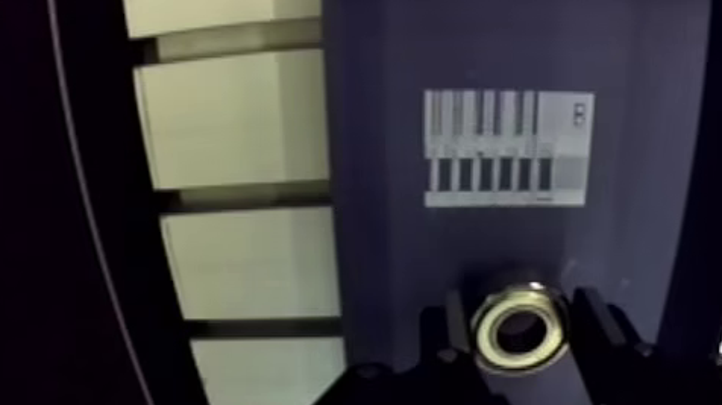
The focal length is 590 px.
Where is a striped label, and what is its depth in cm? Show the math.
Location: (508, 135)
Edges: (425, 148), (589, 148)
Size in pixels = 589 - 425 = 164 px
Actual size ≈ 4.9 cm
Distance = focal length · actual size / size in pixels = 590 · 4.9 / 164 = 17.6 cm
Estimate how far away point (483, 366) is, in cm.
20.4
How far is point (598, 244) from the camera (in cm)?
18.4
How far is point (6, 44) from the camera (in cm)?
13.4
